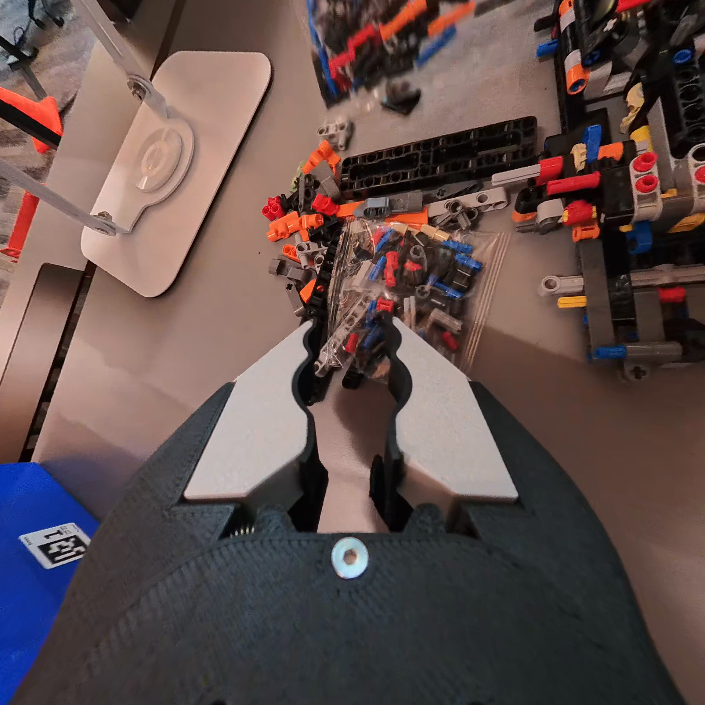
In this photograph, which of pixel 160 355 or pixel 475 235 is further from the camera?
pixel 160 355

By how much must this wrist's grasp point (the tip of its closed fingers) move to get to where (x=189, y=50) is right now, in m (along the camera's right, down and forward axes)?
(-0.163, -0.286, 0.144)

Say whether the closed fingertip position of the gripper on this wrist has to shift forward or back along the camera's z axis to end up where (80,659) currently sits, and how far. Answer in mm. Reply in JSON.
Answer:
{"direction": "back", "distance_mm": 110}

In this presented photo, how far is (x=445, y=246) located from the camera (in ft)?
0.510

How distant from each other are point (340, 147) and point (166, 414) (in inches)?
9.14

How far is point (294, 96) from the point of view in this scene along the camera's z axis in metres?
0.229

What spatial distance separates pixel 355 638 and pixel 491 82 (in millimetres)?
246

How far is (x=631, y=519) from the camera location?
0.387 ft

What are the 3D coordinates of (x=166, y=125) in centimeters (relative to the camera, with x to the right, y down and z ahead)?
(-17.5, -21.4, 27.8)

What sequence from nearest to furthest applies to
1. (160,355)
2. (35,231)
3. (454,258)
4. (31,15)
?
(454,258)
(160,355)
(35,231)
(31,15)

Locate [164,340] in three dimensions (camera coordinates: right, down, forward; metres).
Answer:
(-0.154, -0.010, 0.243)

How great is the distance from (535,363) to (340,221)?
0.450ft

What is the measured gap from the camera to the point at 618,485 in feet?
0.397

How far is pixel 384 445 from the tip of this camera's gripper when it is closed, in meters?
0.069

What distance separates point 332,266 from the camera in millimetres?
178

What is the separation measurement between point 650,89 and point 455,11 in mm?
98

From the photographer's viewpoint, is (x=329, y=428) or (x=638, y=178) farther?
(x=329, y=428)

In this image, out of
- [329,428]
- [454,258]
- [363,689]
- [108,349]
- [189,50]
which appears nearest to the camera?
[363,689]

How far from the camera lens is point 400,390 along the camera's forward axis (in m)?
0.100

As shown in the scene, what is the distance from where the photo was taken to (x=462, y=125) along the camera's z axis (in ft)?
0.565

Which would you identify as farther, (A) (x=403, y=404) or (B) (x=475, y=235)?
(B) (x=475, y=235)

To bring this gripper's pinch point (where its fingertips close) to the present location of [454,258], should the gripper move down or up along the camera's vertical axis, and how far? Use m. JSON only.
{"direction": "up", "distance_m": 0.033}

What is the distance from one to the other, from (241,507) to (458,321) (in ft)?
0.410

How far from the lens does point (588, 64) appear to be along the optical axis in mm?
129

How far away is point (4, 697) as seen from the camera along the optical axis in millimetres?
118

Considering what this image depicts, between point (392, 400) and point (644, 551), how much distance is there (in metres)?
0.115

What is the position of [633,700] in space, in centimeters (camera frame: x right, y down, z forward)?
(3.5, 4.3, 3.6)
